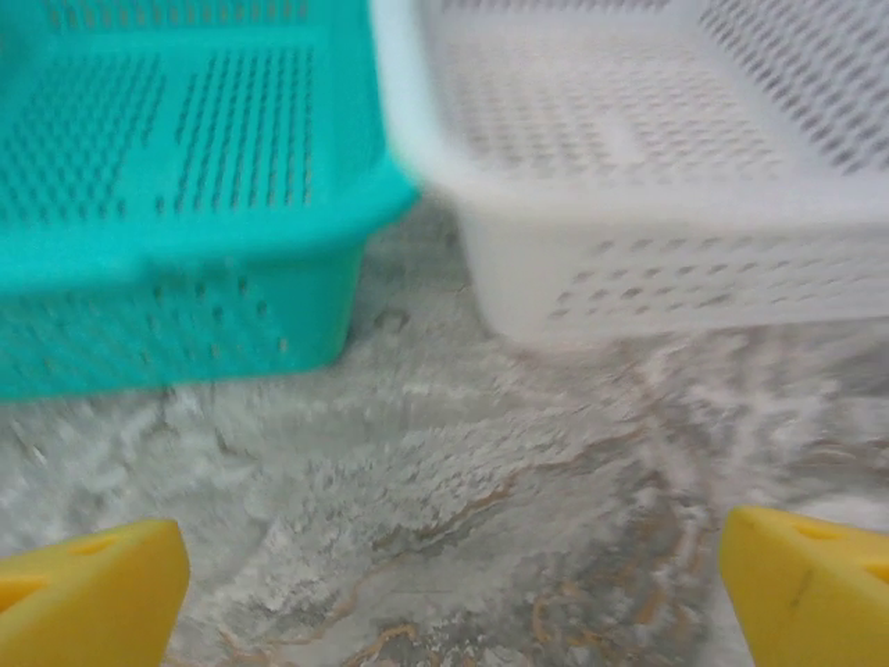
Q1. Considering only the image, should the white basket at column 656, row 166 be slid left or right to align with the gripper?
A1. left

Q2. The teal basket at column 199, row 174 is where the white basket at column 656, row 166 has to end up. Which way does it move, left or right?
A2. left

